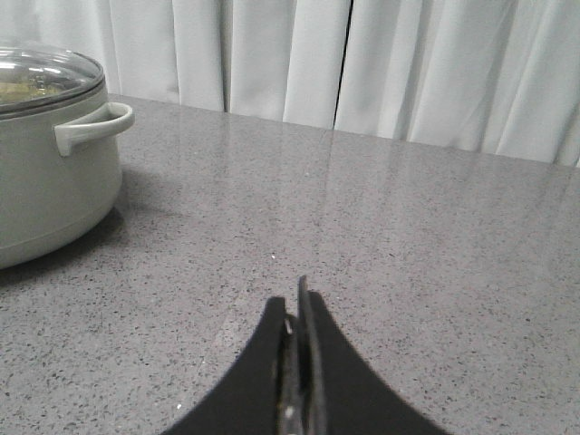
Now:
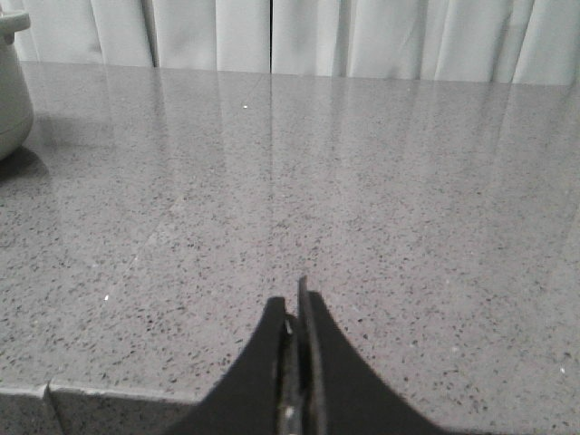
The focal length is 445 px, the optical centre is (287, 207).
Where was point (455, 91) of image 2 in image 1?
[516, 172]
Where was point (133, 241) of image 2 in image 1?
[202, 339]
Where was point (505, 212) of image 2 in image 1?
[552, 349]
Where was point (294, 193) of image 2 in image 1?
[348, 296]
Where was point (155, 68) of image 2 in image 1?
[226, 114]
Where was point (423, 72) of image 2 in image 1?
[485, 145]
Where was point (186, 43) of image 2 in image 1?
[256, 93]
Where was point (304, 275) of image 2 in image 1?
hidden
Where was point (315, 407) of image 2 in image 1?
on the gripper
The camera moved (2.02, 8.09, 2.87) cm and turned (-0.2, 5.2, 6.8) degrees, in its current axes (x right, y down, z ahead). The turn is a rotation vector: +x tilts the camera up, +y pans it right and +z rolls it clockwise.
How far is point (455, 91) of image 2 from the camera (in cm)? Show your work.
Same point in image 1: (516, 172)
Lens distortion: small
Corrected for the turn = (516, 172) rotated by (0.2, -5.2, -6.8) degrees = (462, 148)
Parallax in y = 148 − 91 = 57 px
Pixels from centre = 148 − 207 = -59 px
Depth = (focal length × move down − pixels from centre × move ahead) ÷ parallax = (445 × 8.09 − (-59) × 2.87) ÷ 57 = (3600.05 − (-169.33)) ÷ 57 = 3769.38 ÷ 57 = 66.1 cm
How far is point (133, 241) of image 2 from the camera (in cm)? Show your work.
Same point in image 1: (202, 339)
Lens distortion: small
Corrected for the turn = (202, 339) rotated by (0.2, -5.2, -6.8) degrees = (176, 352)
Parallax in y = 352 − 241 = 111 px
Pixels from centre = 352 − 207 = 145 px
Depth = (focal length × move down − pixels from centre × move ahead) ÷ parallax = (445 × 8.09 − 145 × 2.87) ÷ 111 = (3600.05 − 416.15) ÷ 111 = 3183.9 ÷ 111 = 28.7 cm
